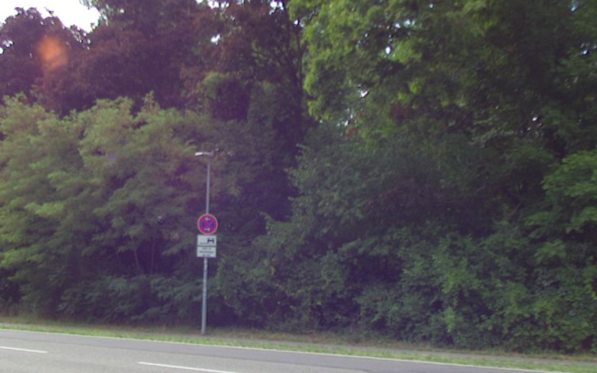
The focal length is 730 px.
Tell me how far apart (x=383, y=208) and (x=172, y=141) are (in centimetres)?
732

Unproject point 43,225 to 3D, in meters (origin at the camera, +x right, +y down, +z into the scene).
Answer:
(-9.77, 1.43, 27.05)

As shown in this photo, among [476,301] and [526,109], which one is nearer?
[476,301]

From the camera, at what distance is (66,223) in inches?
990

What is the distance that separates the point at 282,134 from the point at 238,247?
12.6 ft

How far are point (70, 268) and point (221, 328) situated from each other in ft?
25.0

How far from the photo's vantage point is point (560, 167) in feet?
65.1

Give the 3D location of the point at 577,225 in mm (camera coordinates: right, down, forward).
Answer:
(6307, 919, 17423)

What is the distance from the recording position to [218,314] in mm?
22106

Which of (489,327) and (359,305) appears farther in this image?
(359,305)

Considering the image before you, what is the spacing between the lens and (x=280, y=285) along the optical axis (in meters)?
21.5

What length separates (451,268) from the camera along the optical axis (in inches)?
694

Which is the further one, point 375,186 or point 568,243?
point 375,186

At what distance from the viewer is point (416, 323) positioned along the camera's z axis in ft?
60.9

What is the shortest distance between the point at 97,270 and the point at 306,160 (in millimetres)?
11030

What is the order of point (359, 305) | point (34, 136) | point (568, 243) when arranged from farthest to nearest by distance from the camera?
point (34, 136), point (359, 305), point (568, 243)

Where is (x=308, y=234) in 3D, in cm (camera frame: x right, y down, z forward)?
(26, 133, 2061)

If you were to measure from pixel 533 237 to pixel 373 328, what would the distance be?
14.9 ft

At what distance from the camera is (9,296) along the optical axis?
32.5 m

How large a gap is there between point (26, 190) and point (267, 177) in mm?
8486

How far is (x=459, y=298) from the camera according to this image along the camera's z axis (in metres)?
17.5

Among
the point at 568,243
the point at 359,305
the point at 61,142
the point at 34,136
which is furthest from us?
the point at 34,136

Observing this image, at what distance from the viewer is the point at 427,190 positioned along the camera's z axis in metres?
19.4
